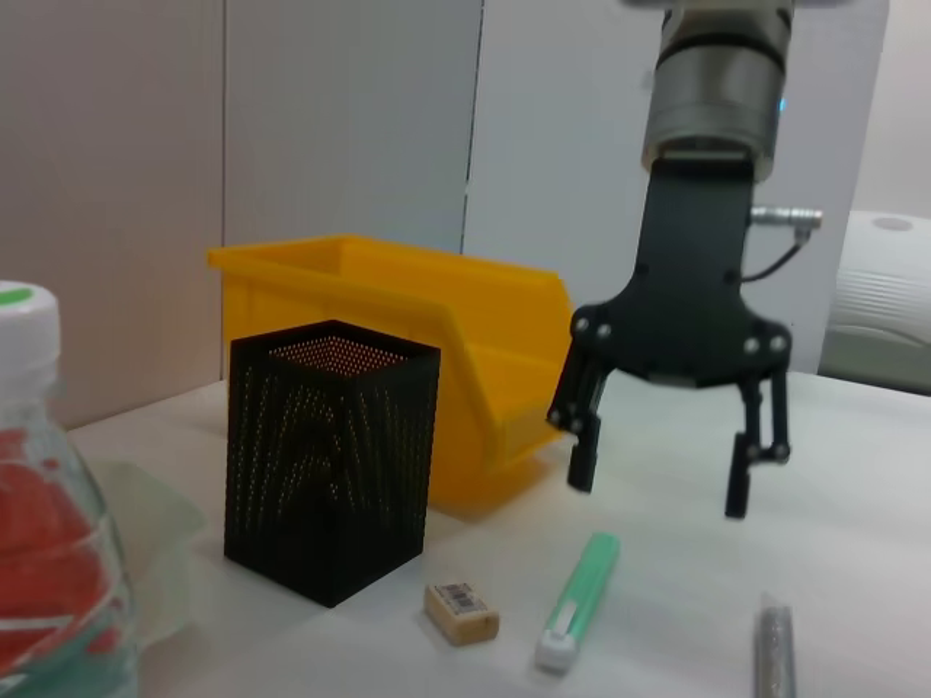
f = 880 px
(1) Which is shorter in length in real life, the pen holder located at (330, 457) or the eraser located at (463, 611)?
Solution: the eraser
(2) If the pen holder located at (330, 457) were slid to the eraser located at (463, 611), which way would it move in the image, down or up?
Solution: down
